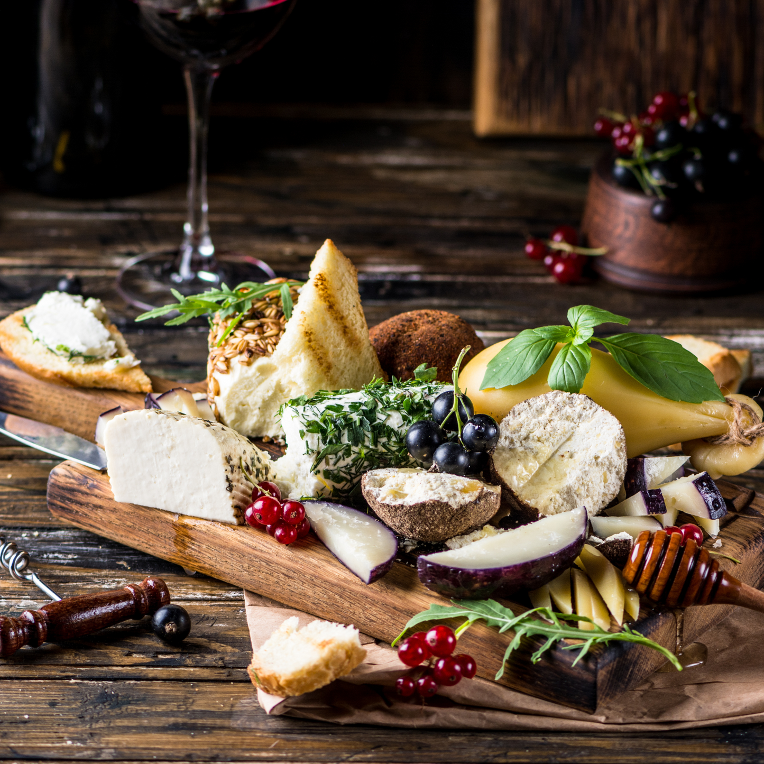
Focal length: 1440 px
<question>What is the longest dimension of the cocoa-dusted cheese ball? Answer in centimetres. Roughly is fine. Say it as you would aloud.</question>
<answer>five centimetres</answer>
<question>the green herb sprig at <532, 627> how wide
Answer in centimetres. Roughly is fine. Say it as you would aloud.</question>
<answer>three centimetres</answer>
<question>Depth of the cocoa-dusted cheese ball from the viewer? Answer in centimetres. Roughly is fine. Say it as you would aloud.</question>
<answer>sixty-two centimetres</answer>
